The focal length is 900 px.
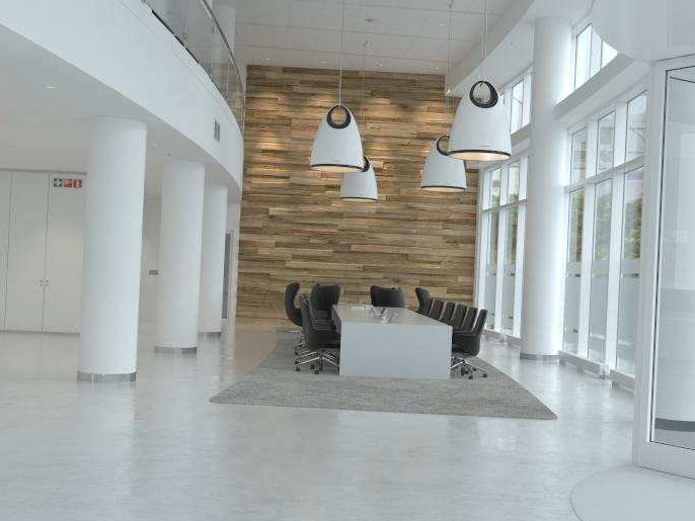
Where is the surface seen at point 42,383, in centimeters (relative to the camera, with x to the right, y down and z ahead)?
(-343, 139, 1021)

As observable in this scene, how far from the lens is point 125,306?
1060 cm

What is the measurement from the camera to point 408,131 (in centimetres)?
2341

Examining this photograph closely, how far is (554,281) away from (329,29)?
7.73m

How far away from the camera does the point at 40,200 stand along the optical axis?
17219mm

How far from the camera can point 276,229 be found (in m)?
23.4

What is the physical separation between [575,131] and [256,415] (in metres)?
10.1

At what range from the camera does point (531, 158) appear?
16.2 meters

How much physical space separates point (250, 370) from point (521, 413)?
14.5ft

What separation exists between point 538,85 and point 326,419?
31.5 feet

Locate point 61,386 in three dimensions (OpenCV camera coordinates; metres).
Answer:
(-3.15, 1.40, 10.02)

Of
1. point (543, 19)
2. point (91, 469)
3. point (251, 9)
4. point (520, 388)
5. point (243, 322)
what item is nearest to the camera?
point (91, 469)

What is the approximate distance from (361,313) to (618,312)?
4.23 m

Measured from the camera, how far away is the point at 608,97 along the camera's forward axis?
1375 centimetres

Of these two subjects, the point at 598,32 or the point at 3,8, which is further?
the point at 3,8

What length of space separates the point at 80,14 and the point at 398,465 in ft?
15.8

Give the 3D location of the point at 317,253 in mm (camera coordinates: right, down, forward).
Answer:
(-770, -182, 23362)

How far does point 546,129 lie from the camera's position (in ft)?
52.4

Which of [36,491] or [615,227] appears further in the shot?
[615,227]

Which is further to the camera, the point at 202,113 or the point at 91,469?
the point at 202,113

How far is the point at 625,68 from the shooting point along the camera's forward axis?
11.9 metres

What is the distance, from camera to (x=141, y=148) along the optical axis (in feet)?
35.3

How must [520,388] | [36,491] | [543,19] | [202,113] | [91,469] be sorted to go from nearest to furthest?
[36,491] → [91,469] → [520,388] → [202,113] → [543,19]
